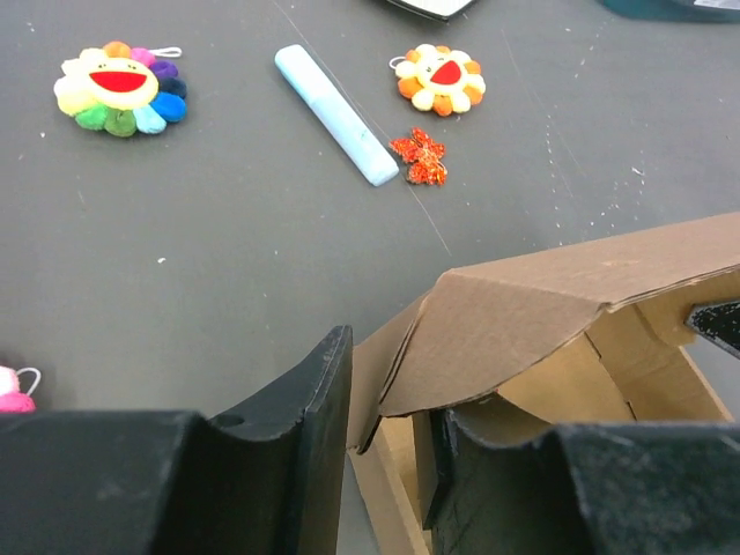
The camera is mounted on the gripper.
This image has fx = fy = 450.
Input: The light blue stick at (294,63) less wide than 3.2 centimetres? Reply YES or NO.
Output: YES.
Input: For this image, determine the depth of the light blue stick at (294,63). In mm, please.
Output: About 307 millimetres.
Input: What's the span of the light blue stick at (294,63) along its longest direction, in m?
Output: About 0.117 metres.
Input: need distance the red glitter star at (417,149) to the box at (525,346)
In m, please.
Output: About 0.255 metres.
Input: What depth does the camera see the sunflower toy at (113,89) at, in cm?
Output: About 26.2 centimetres.
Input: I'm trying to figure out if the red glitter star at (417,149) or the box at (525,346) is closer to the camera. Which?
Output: The box.
